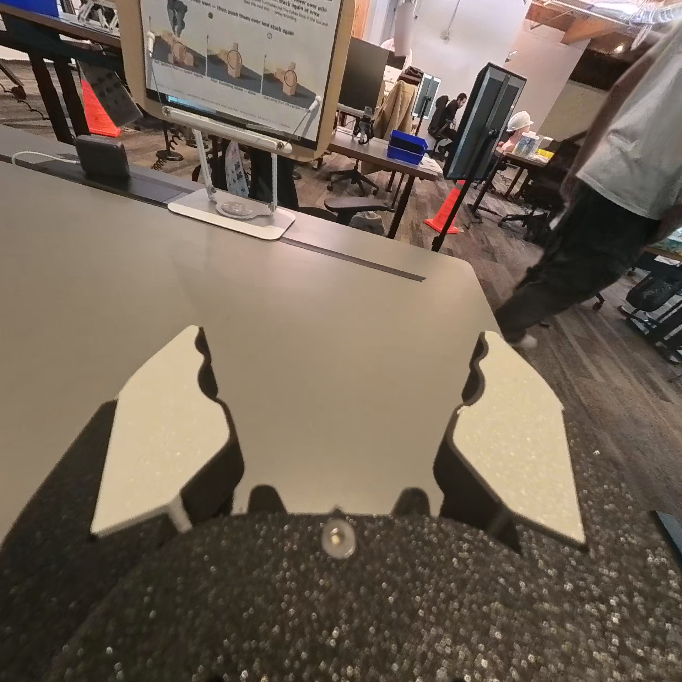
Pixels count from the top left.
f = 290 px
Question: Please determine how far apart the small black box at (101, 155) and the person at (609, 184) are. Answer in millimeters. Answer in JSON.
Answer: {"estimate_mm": 1609}

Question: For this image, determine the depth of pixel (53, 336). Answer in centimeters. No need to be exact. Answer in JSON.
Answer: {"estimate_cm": 30}

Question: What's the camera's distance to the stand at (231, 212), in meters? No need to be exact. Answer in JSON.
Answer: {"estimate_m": 0.59}

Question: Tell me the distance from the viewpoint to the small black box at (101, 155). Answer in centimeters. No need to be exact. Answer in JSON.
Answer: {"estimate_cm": 57}

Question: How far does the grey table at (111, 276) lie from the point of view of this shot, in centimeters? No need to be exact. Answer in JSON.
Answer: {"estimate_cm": 39}

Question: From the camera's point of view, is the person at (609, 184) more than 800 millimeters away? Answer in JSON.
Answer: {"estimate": true}

